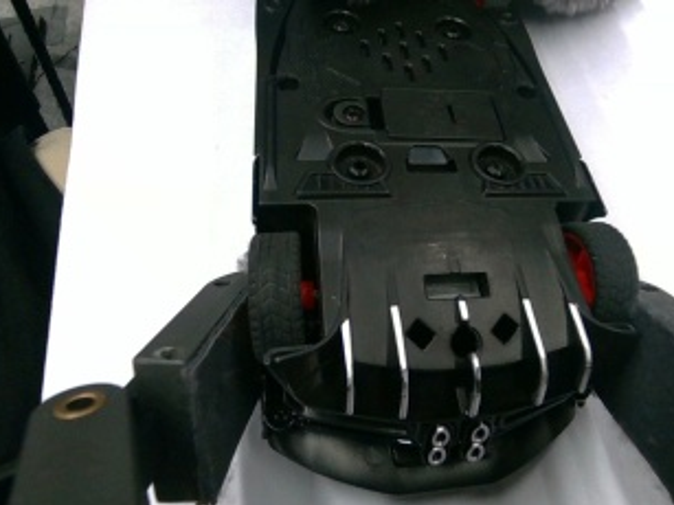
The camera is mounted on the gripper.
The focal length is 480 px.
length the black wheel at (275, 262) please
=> 19 millimetres
